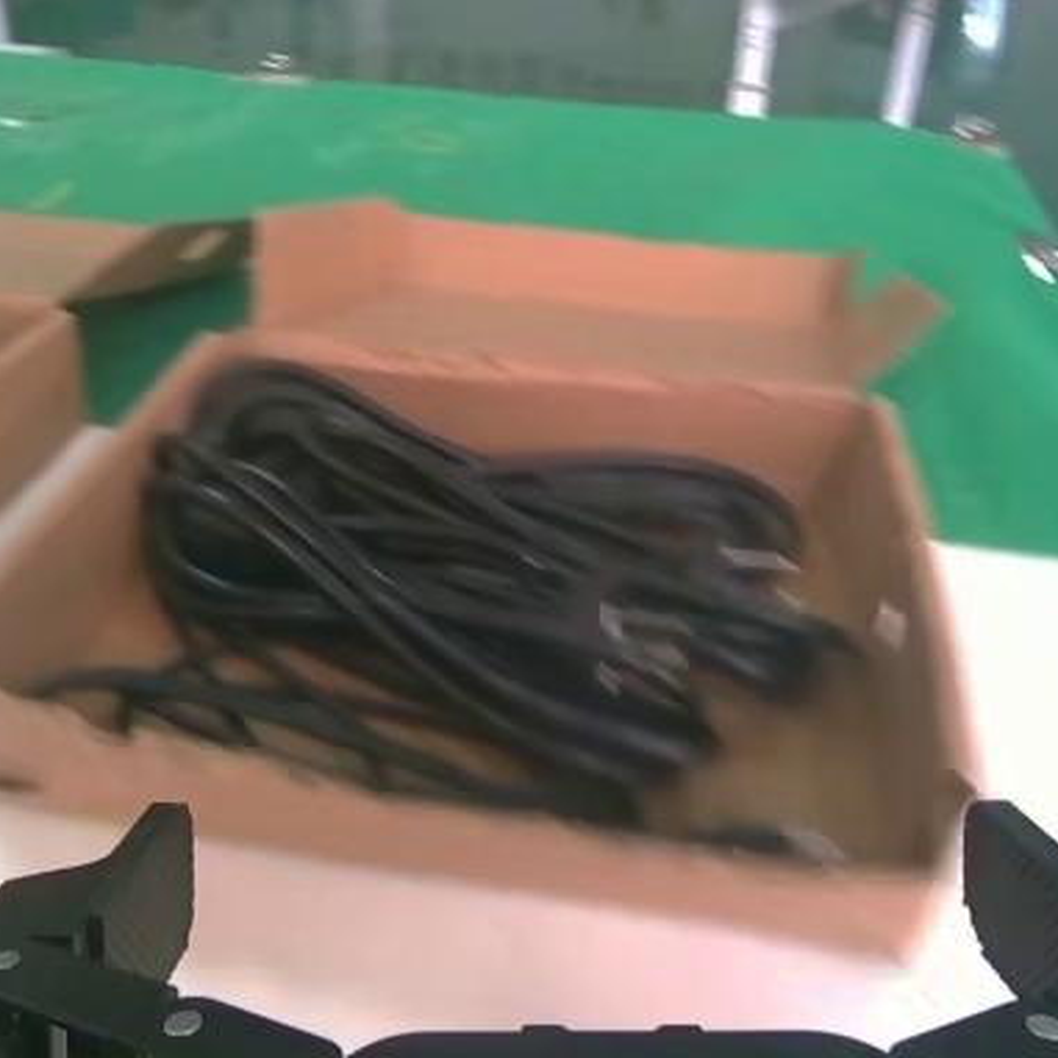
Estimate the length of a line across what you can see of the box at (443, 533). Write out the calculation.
Real size ~ 24.1 cm
Edge pixels: (85, 472), (947, 619)
Apparent size = sqrt((947 - 85)**2 + (619 - 472)**2) = 874 px
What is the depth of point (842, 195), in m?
0.70
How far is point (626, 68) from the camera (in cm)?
332.0
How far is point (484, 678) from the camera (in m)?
0.28
